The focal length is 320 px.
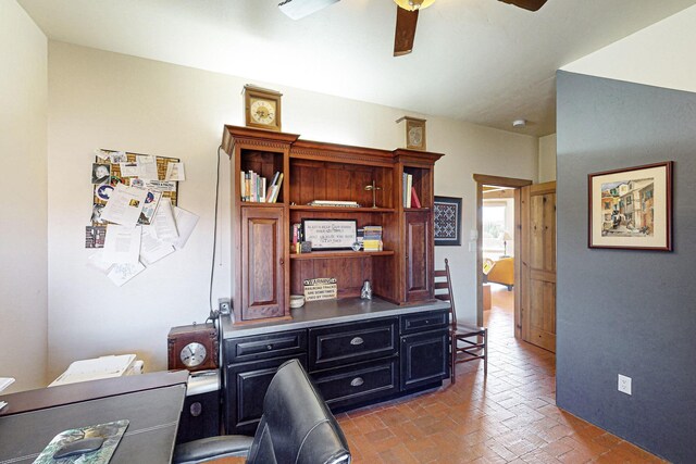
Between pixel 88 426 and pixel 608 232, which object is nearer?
pixel 88 426

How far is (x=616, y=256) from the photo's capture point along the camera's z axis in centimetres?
216

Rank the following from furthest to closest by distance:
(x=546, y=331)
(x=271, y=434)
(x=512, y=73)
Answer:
(x=546, y=331) > (x=512, y=73) > (x=271, y=434)

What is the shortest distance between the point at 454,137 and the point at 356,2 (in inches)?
88.1

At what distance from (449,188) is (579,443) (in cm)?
248

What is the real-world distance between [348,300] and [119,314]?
1763 millimetres

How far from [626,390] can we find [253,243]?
2.70m

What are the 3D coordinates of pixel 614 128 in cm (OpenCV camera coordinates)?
(182, -70, 216)

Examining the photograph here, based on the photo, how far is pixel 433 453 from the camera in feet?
6.62

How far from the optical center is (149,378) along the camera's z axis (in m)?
1.37

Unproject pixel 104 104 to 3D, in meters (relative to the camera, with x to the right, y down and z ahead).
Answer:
(-1.72, -0.90, 2.24)

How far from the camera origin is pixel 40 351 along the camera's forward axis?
202cm

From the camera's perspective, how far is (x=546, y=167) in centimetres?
411

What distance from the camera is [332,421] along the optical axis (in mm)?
748

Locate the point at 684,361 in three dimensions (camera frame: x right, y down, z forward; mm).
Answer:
(1965, 756, 1851)

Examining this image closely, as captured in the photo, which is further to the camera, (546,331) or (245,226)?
(546,331)

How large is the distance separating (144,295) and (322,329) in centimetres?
134

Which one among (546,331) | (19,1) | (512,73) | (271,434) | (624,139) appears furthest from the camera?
(546,331)

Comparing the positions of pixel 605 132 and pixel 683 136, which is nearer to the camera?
pixel 683 136

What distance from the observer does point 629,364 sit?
2092 mm

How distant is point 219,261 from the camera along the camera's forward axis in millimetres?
2582

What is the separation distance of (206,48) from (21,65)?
1022 mm

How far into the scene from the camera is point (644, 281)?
2.02 metres
